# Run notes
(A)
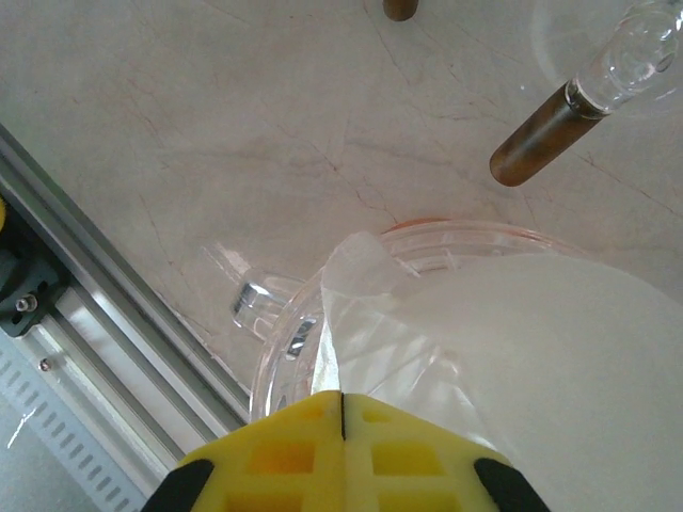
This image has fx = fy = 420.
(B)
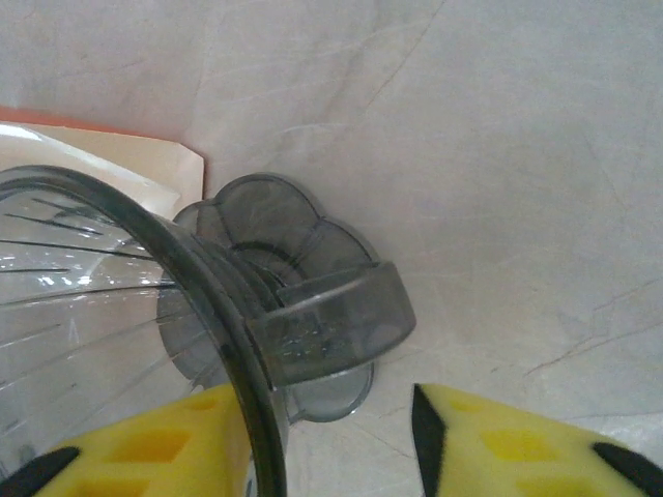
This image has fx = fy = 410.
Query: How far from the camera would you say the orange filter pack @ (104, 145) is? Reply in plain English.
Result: Close to 5.7 inches.
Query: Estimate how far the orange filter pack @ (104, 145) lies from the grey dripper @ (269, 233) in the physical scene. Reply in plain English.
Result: Looks like 2.6 inches.
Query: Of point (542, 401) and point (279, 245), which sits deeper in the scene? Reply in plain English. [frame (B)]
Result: It's point (279, 245).
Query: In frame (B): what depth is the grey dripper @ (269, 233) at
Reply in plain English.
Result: 5.9 inches from the camera.
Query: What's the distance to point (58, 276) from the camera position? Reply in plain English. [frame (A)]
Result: Estimated at 12.0 inches.
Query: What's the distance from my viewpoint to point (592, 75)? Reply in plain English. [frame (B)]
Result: 4.1 inches.
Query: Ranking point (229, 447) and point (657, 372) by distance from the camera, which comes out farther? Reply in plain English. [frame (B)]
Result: Point (657, 372) is the more distant one.
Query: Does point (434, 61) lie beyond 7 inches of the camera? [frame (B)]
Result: no
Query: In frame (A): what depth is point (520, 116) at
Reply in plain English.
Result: Point (520, 116) sits about 9.5 inches away.
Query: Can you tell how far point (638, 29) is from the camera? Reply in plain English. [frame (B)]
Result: Roughly 3.9 inches.
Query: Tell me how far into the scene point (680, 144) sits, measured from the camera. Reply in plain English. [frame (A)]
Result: I'd estimate 8.9 inches.
